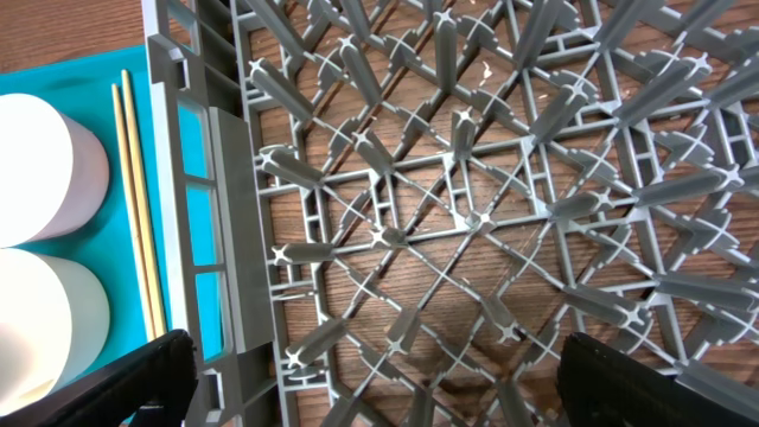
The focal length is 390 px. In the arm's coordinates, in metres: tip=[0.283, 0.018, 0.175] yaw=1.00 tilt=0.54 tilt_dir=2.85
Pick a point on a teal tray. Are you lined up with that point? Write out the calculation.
Teal tray: at (69, 83)
Where the gripper would land: (419, 283)
Gap right in the image ≈ -0.318 m
Gap up in the image ≈ 0.174 m
Image right, in the arm's axes = (cos(yaw), sin(yaw)) = (cos(1.00), sin(1.00)) = (0.540, 0.841)
Image up, in the arm's axes = (-sin(yaw), cos(yaw)) = (-0.841, 0.540)
Move = gap right · image right + gap up · image up = -0.318 · (0.540, 0.841) + 0.174 · (-0.841, 0.540) = (-0.318, -0.173) m
Goal = tip + move = (0.283, 0.018) + (-0.318, -0.173) = (-0.035, -0.155) m
Length of the move = √((-0.318)² + (-0.173)²) = 0.362 m
Lined up (within 0.02 m)? 0.362 ≥ 0.02, so no
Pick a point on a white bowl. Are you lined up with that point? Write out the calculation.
White bowl: at (53, 160)
Where the gripper would land: (419, 283)
Gap right in the image ≈ -0.299 m
Gap up in the image ≈ 0.096 m
Image right, in the arm's axes = (cos(yaw), sin(yaw)) = (cos(1.00), sin(1.00)) = (0.540, 0.841)
Image up, in the arm's axes = (-sin(yaw), cos(yaw)) = (-0.841, 0.540)
Move = gap right · image right + gap up · image up = -0.299 · (0.540, 0.841) + 0.096 · (-0.841, 0.540) = (-0.242, -0.200) m
Goal = tip + move = (0.283, 0.018) + (-0.242, -0.200) = (0.041, -0.182) m
Length of the move = √((-0.242)² + (-0.200)²) = 0.314 m
Lined up (within 0.02 m)? 0.314 ≥ 0.02, so no
